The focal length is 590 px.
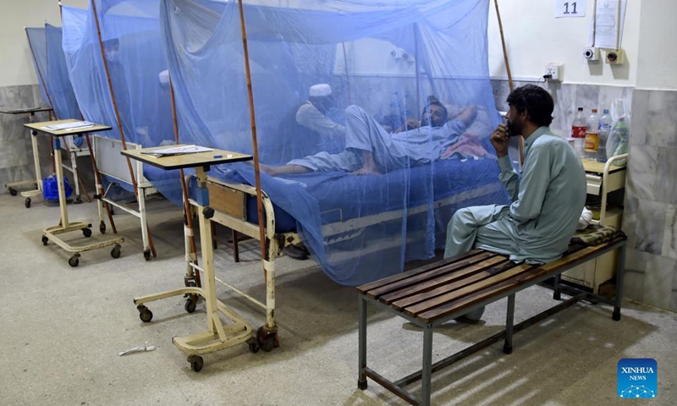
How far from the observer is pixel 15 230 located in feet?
16.5

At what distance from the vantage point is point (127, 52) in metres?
4.11

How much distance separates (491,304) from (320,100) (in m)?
1.53

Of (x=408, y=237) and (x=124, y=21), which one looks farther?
(x=124, y=21)

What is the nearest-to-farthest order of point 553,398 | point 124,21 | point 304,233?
point 553,398, point 304,233, point 124,21

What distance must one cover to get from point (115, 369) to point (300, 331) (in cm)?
92

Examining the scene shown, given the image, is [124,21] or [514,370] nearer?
[514,370]

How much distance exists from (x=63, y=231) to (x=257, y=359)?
2.58 metres

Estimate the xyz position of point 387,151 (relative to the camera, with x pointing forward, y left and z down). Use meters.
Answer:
(3.23, -0.27, -0.28)

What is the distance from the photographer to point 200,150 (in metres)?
2.93

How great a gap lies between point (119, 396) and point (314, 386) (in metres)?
0.84

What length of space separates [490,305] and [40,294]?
2734 millimetres

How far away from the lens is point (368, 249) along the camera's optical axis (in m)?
3.19

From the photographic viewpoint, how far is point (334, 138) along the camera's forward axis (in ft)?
10.2

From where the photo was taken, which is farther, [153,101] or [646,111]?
[153,101]

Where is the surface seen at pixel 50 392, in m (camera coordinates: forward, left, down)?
(2.58, 1.26, 0.83)

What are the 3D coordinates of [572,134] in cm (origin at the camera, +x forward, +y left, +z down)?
(378, -150, -44)

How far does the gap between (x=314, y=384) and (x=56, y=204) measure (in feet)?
14.2

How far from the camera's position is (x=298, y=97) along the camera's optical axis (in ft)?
9.71

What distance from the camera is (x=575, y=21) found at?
12.2 ft

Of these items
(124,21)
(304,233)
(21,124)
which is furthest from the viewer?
(21,124)

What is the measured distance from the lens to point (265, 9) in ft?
9.21

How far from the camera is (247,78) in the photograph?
271 centimetres
